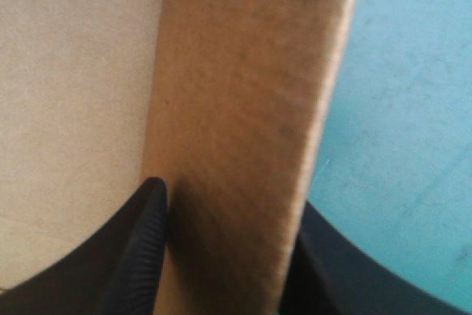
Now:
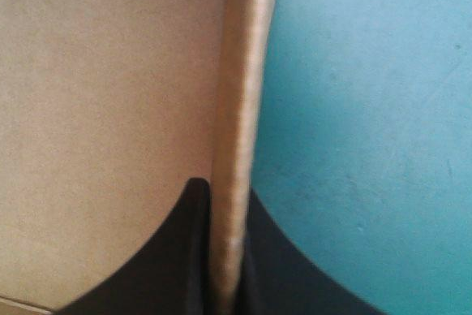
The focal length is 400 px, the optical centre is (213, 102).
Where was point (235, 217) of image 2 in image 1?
on the gripper
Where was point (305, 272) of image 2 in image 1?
on the gripper
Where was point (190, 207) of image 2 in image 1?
on the gripper
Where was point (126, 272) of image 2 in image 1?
on the gripper
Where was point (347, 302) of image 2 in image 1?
on the gripper
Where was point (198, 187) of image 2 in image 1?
on the gripper
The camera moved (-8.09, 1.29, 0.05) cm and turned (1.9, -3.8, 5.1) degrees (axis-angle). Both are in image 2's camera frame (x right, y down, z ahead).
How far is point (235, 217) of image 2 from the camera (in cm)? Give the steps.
In image 1: it moves with the camera, so can't triangulate
Depth by eye ≈ 9.4 cm
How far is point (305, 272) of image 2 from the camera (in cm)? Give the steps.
In image 1: it moves with the camera, so can't triangulate
Depth by eye ≈ 7.3 cm
